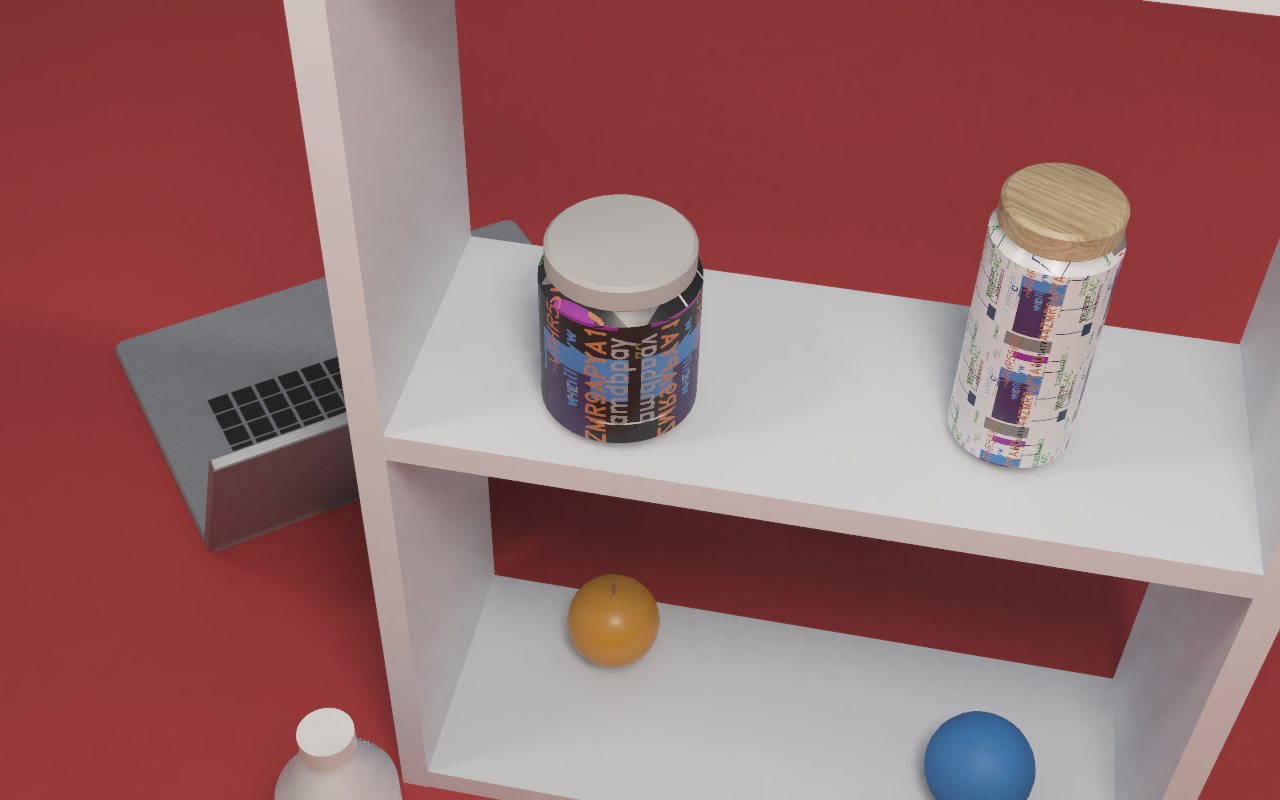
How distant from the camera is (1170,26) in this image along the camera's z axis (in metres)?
1.692

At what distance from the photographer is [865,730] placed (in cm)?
103.7

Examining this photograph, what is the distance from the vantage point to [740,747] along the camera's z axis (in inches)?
40.40

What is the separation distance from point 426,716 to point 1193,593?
0.454m

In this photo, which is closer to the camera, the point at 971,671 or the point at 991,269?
the point at 991,269

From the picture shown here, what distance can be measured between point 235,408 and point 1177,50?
102.9 centimetres

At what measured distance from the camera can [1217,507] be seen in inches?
30.51

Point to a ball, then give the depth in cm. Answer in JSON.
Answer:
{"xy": [979, 759], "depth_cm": 95.0}

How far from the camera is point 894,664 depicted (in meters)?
1.075

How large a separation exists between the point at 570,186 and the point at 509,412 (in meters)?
0.692

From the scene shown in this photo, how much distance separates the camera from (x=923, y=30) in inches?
66.05

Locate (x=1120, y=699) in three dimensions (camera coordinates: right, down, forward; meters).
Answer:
(0.309, 0.193, 1.035)

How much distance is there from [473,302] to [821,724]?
1.229ft

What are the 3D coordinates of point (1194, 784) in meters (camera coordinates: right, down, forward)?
(0.298, 0.206, 0.864)

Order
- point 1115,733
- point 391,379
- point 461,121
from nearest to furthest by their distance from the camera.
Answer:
point 391,379 → point 461,121 → point 1115,733

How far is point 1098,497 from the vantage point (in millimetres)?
778

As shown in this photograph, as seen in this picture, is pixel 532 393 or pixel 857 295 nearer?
pixel 532 393

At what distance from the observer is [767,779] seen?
1.010 meters
